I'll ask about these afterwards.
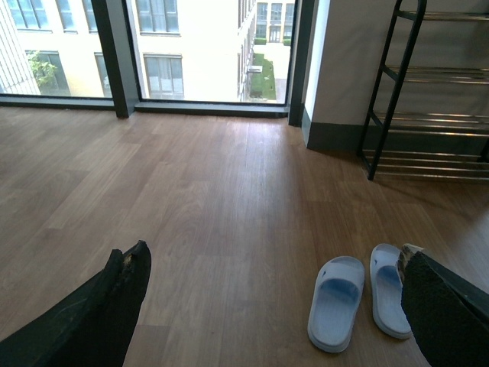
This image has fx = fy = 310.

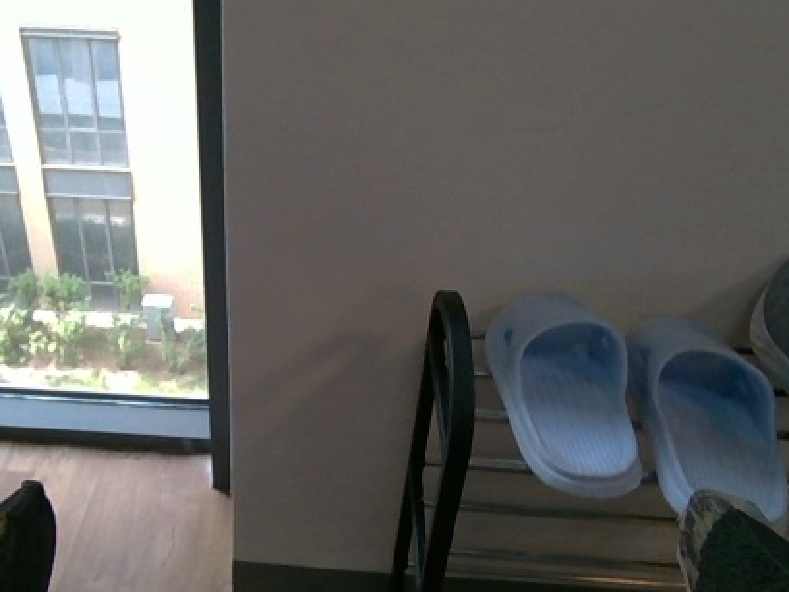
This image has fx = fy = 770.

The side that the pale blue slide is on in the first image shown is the right.
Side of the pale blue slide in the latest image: right.
